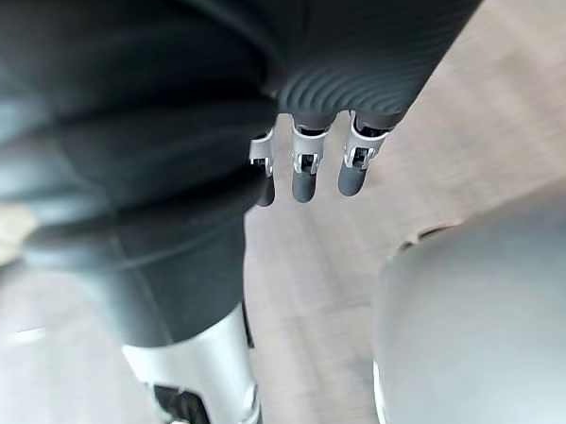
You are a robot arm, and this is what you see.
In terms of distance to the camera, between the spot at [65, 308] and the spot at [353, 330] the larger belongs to the spot at [65, 308].
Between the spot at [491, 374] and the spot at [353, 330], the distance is 0.380 m.
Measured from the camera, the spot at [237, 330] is 0.063 m away.
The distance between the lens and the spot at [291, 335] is 0.542 m.
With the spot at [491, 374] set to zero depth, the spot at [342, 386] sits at 0.327 m.
